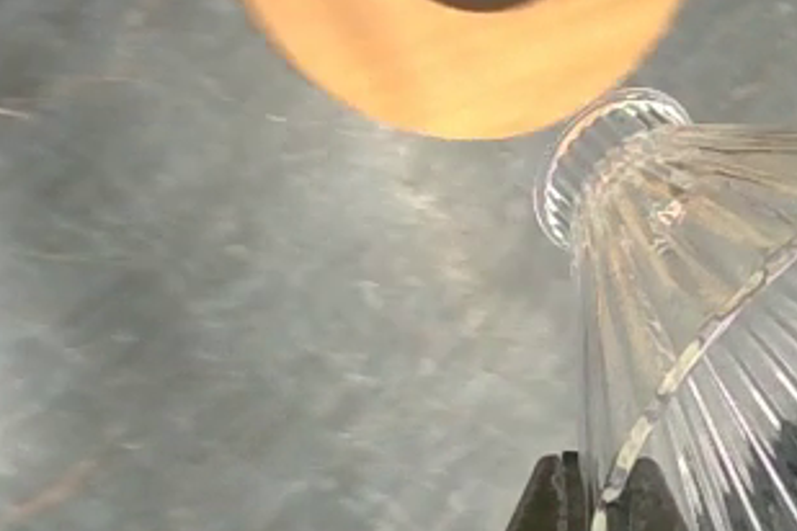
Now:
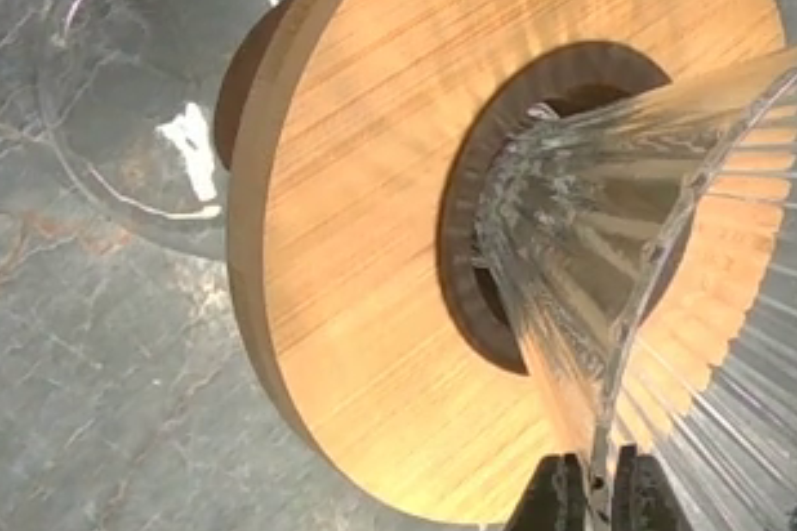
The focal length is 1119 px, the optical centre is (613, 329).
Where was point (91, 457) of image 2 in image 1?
[228, 180]
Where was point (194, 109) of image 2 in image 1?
out of view
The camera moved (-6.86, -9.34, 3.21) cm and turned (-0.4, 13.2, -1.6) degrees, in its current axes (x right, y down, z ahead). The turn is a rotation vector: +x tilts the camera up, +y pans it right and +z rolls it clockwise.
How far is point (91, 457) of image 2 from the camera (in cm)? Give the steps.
Match in image 1: (228, 180)
Lens distortion: small
Without the rotation = (228, 180) rotated by (0.4, -13.2, 1.6) degrees = (-87, 138)
Parallax in y = 138 − 457 = -319 px
Pixels from centre = 138 − 329 = -191 px
Depth = (focal length × move down − pixels from centre × move ahead) ÷ parallax = (1119 × (-9.34) − (-191) × 3.21) ÷ (-319) = (-10451.46 − (-613.11)) ÷ (-319) = -9838.35 ÷ (-319) = 30.8 cm
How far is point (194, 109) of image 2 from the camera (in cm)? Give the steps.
Match in image 1: out of view, so can't triangulate
Estimated depth ≈ 29.2 cm
